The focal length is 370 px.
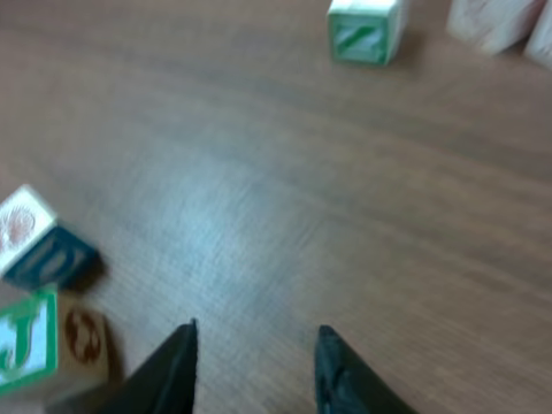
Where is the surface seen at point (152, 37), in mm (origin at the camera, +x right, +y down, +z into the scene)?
(-85, -117, 251)

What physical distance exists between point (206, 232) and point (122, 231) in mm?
43

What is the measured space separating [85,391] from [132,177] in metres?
0.100

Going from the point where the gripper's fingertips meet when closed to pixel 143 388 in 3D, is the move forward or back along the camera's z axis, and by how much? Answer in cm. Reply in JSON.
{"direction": "back", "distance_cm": 3.4}

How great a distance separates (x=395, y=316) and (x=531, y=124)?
0.103 metres

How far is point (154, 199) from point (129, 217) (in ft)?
0.049

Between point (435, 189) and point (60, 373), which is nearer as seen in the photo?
point (60, 373)

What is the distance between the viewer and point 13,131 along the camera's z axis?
228 mm

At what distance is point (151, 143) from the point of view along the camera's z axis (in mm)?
199

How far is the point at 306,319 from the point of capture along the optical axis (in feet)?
0.453

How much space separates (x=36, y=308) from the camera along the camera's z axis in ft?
0.413

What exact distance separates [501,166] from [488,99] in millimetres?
37

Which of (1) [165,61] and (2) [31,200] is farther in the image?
(1) [165,61]

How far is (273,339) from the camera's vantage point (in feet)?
0.448

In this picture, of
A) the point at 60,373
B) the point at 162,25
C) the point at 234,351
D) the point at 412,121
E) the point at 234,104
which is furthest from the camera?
the point at 162,25

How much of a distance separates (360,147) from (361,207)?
3.1cm

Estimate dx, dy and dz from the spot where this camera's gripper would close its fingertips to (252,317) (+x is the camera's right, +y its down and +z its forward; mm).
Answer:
(-4, 8, 47)

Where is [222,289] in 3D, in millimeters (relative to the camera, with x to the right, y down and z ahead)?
(-22, 33, 150)

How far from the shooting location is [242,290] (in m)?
0.148

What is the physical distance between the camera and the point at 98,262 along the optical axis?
16.7 centimetres

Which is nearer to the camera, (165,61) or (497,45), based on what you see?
(497,45)

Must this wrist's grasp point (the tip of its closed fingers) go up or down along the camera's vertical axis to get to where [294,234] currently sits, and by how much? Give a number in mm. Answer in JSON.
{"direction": "up", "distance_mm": 23}

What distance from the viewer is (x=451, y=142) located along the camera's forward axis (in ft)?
0.542

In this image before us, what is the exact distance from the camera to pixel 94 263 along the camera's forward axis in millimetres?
167

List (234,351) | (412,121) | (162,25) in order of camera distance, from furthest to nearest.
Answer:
(162,25) > (412,121) > (234,351)

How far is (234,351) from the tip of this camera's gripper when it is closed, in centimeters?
4.7

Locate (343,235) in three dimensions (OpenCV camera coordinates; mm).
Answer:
(27, 11, 152)
